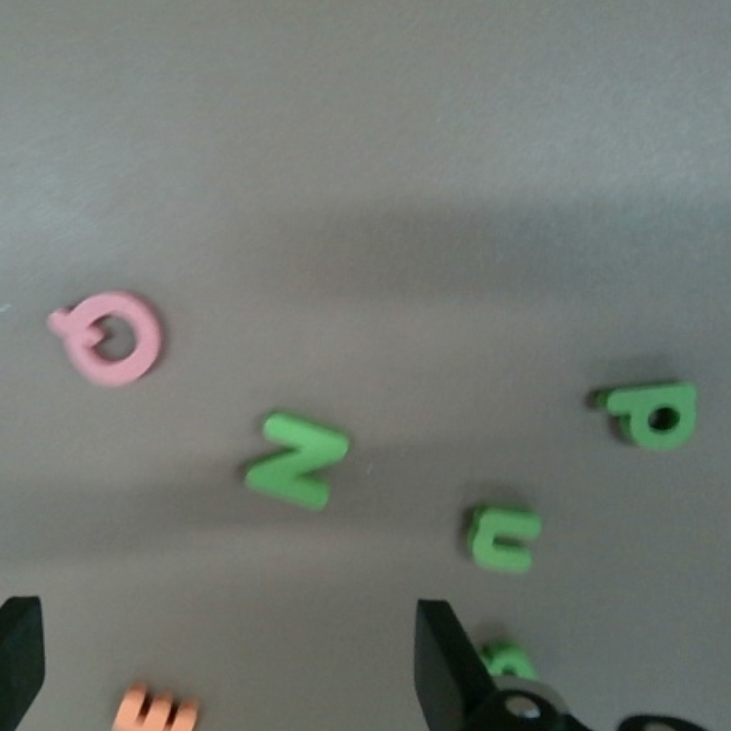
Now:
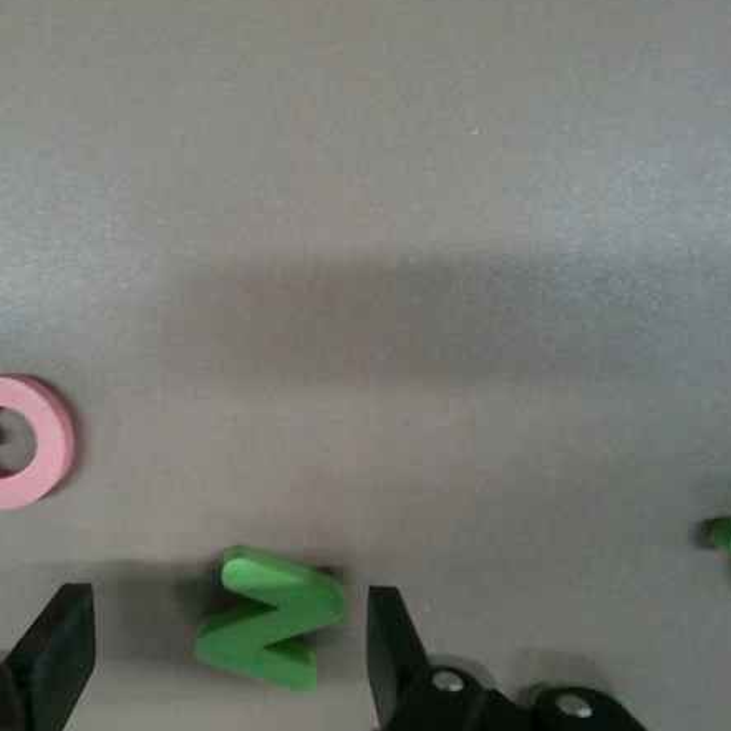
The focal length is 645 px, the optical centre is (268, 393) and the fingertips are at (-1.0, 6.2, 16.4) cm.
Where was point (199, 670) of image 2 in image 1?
[247, 494]
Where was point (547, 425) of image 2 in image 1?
[487, 326]
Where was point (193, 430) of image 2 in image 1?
[244, 330]
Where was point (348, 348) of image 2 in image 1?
[351, 271]
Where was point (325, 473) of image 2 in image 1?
[334, 360]
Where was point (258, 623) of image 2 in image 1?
[289, 460]
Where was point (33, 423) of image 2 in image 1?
[134, 325]
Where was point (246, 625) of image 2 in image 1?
[280, 462]
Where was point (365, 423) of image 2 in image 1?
[361, 325]
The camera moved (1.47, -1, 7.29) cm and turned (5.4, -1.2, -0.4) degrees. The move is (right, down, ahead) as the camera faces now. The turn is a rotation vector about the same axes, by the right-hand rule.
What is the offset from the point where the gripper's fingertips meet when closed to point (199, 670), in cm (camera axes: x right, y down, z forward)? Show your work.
Match in image 1: (247, 494)
Lens distortion: small
With the camera's turn undone = (247, 494) rotated by (-5.4, 1.2, 0.4) degrees = (259, 557)
Parallax in y = 557 - 670 = -113 px
Pixels from centre = 557 - 393 = 164 px
Depth = (focal length * move down - pixels from centre * move ahead) / parallax = (645 * (-1) - 164 * 7.29) / (-113) = (-645 - 1195.56) / (-113) = -1840.56 / (-113) = 16.3 cm
Right of the camera = (x - centre x) * depth / focal length = (199 - 268) * 16.3 / 645 = -1.7 cm
Down from the camera = (y - centre y) * depth / focal length = (670 - 393) * 16.3 / 645 = 7.0 cm
Offset = (right, down, depth) - fingertips = (-1.7, 7.0, 16.3) - (-1.0, 6.2, 16.4) = (-0.7, 0.8, -0.1) cm
Between the fingers? yes
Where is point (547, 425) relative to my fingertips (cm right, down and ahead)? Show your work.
Match in image 1: (487, 326)
Lens distortion: small
With the camera's turn undone = (487, 326) rotated by (-5.4, 1.2, 0.4) degrees = (501, 388)
Parallax in x = 501 - 547 = -46 px
Pixels from centre = 501 - 268 = 233 px
Depth = (focal length * move right - pixels from centre * move ahead) / parallax = (645 * 1.47 - 233 * 7.29) / (-46) = (948.15 - 1698.57) / (-46) = -750.42 / (-46) = 16.3 cm
Right of the camera = (x - centre x) * depth / focal length = (547 - 268) * 16.3 / 645 = 7.1 cm
Down from the camera = (y - centre y) * depth / focal length = (425 - 393) * 16.3 / 645 = 0.8 cm
Offset = (right, down, depth) - fingertips = (7.1, 0.8, 16.3) - (-1.0, 6.2, 16.4) = (8.1, -5.4, -0.1) cm
Between the fingers? no
